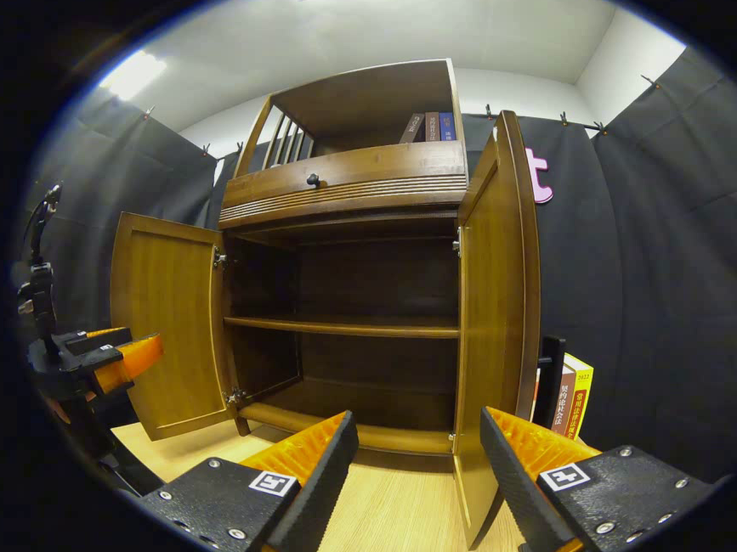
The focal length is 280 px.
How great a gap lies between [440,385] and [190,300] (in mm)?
748

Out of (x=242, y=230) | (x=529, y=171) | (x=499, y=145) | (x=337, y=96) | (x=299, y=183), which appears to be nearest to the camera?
(x=529, y=171)

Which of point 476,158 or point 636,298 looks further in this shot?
point 476,158

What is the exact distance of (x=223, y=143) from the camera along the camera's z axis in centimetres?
144.5

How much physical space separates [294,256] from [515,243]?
844 millimetres

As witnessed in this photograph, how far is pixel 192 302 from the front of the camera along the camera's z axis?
0.56 meters

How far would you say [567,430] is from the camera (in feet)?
1.27

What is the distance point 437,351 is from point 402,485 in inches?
17.95

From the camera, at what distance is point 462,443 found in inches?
13.51

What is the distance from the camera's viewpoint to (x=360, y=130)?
0.95 meters

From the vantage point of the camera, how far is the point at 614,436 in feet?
1.86

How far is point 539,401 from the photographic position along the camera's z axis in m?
0.17

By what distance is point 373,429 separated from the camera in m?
0.53

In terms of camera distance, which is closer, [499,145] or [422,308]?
[499,145]

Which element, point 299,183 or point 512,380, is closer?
point 512,380

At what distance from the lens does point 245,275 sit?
0.72 m

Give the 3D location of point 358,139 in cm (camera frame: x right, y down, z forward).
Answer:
(-6.2, -61.8, 96.8)

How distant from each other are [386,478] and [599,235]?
1.16 m

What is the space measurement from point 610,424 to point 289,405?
124.1 cm

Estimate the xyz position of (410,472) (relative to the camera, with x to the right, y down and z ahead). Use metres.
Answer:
(0.070, 0.499, 0.455)

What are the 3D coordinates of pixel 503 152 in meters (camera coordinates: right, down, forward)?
(0.100, -0.111, 0.172)

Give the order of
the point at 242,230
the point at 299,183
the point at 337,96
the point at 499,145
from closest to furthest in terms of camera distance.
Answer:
1. the point at 499,145
2. the point at 299,183
3. the point at 242,230
4. the point at 337,96

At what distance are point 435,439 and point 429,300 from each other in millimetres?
450
